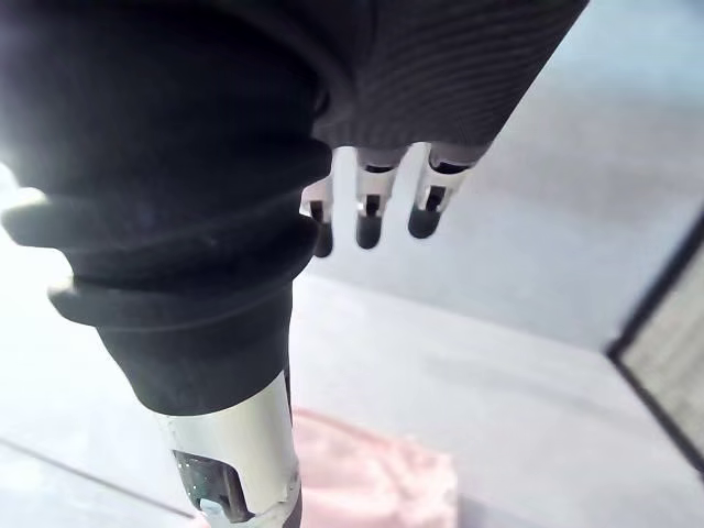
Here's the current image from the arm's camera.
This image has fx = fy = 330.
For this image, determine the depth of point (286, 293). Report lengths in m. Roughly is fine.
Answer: About 0.08 m.
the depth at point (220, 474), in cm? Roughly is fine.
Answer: Maybe 15 cm.
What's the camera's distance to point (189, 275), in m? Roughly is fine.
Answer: I'd say 0.06 m.
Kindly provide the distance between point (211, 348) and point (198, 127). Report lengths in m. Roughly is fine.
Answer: ~0.05 m
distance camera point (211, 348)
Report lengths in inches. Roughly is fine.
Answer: That's 3 in.
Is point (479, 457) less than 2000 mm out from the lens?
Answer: yes
